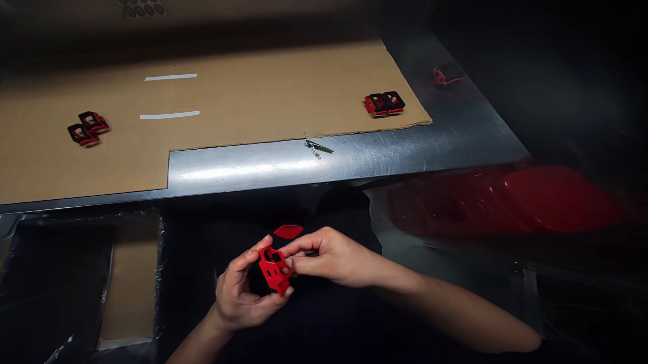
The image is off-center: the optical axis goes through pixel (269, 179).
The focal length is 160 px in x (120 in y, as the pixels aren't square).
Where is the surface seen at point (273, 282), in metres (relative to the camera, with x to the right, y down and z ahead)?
(0.004, 0.157, 0.183)

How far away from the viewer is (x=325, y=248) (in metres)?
0.189

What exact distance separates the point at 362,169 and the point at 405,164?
8.5 cm

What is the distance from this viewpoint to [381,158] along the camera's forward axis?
0.310m

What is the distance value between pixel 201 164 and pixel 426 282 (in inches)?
15.34

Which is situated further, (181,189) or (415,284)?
(181,189)

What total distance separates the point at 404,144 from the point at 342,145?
4.80 inches

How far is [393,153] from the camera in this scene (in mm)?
313

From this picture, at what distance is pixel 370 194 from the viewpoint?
1.079m

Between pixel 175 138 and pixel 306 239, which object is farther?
pixel 175 138

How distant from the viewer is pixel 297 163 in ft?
1.021

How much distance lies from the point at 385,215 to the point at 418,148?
3.167 ft

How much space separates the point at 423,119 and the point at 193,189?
503mm

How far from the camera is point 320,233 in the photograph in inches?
8.14

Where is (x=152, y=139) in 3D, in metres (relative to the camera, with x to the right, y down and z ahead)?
(-0.248, -0.109, 0.335)

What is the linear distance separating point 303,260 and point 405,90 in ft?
1.660

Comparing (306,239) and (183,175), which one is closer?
(306,239)

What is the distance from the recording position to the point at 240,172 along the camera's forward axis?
309mm

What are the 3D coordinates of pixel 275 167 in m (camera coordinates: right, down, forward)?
(0.008, -0.028, 0.310)

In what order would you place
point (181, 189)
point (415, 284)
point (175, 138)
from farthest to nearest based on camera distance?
point (175, 138) > point (181, 189) > point (415, 284)

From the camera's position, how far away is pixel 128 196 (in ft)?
0.992

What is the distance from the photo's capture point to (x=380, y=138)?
32.4 cm

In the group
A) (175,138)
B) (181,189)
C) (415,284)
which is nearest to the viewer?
(415,284)
